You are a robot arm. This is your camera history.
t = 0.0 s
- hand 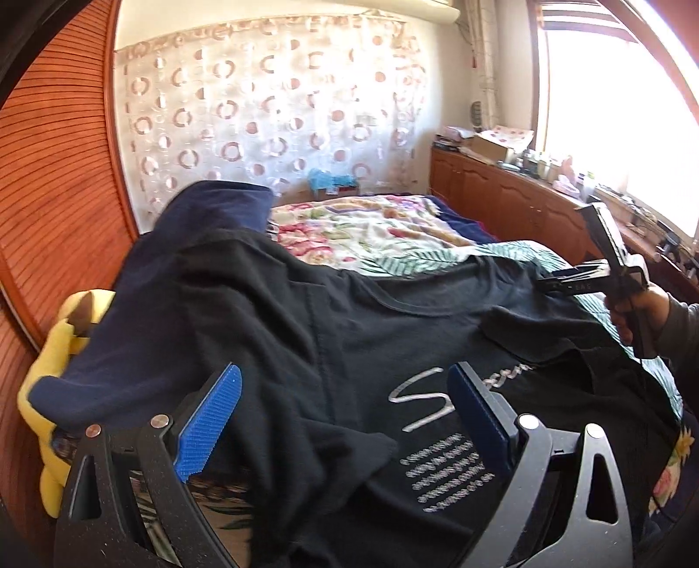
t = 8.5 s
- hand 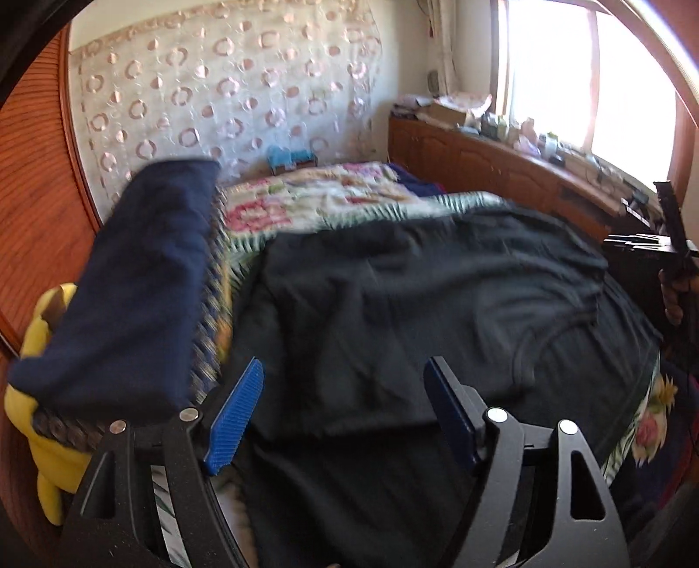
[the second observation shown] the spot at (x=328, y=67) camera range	142.7 cm
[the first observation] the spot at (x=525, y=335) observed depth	24.5 cm
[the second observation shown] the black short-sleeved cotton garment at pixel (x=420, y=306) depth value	23.6 cm
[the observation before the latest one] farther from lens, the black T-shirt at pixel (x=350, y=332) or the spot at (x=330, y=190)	The spot at (x=330, y=190)
